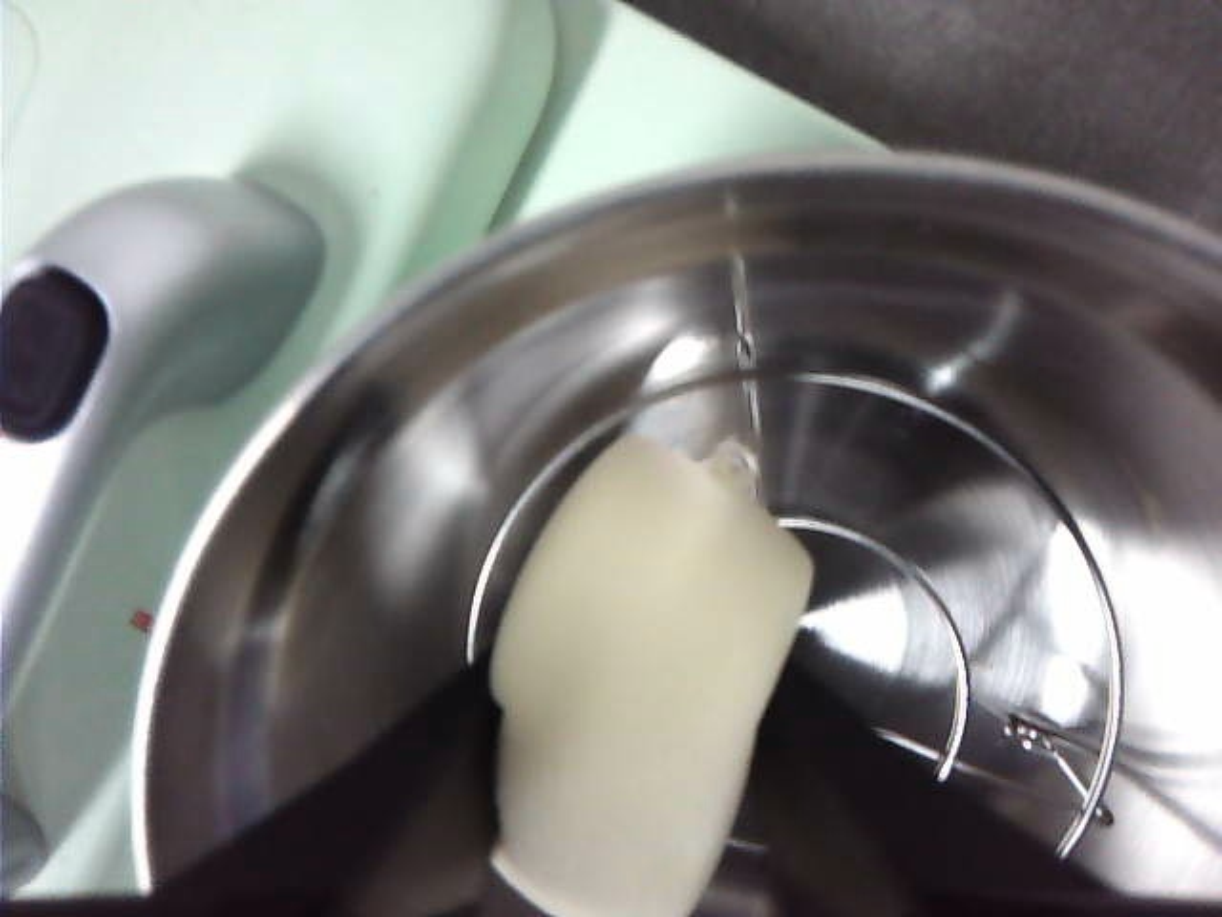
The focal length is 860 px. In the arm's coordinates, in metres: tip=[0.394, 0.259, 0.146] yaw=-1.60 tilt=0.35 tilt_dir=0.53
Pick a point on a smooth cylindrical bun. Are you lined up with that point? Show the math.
Smooth cylindrical bun: at (638, 698)
Going straight down, the gripper lands at: (633, 662)
Error right in the image ≈ 0.006 m
Error up in the image ≈ 0.006 m (measured parallel to the ground, though from here the point appears below the landing spot)
Image right, in the arm's axes = (cos(yaw), sin(yaw)) = (cos(-1.60), sin(-1.60)) = (-0.029, -1.000)
Image up, in the arm's axes = (-sin(yaw), cos(yaw)) = (1.000, -0.029)
Move = error right × image right + error up × image up = 0.006 × (-0.029, -1.000) + 0.006 × (1.000, -0.029) = (0.006, -0.006) m
Target = tip + move = (0.394, 0.259) + (0.006, -0.006) = (0.400, 0.253) m
Distance to move = √(0.006² + (-0.006)²) = 0.008 m
Lined up (within 0.02 m)? 0.008 < 0.02, so yes
